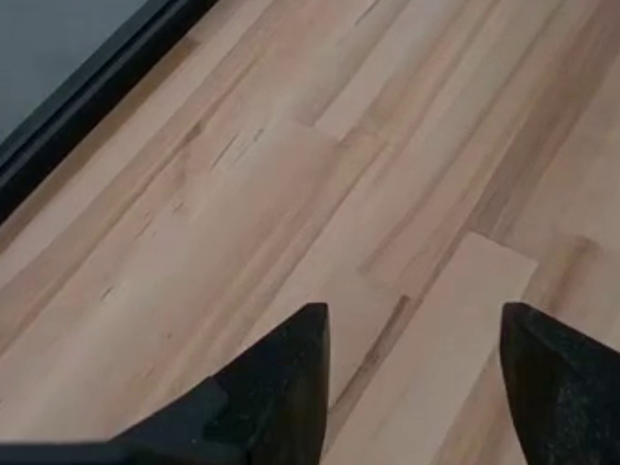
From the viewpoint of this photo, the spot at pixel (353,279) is 32 centimetres away.
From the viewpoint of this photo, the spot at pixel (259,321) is 32 centimetres away.
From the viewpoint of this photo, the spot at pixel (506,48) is 38 centimetres away.
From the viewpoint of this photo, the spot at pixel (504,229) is 32 centimetres away.
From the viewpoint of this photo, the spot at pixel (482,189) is 33 centimetres away.
